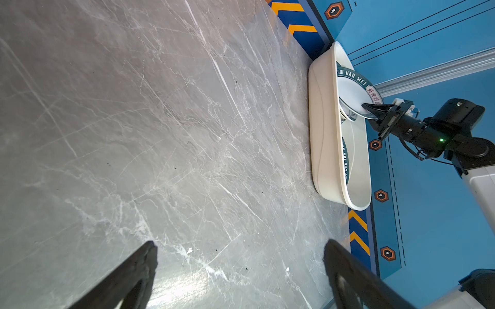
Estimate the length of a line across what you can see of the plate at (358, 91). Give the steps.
Real size ~ 12.1 cm
Edge pixels: (348, 108), (365, 78)
Size in the image = sqrt((365 - 348)**2 + (108 - 78)**2) = 34 px
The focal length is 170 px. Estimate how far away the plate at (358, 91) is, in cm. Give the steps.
Depth = focal length * real size / size in the image = 170 * 12.1 / 34 = 60.5 cm
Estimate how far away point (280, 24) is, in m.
0.466
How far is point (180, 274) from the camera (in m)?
0.212
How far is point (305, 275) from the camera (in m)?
0.415
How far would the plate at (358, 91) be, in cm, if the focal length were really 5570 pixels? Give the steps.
Depth = focal length * real size / size in the image = 5570 * 12.1 / 34 = 1982.3 cm
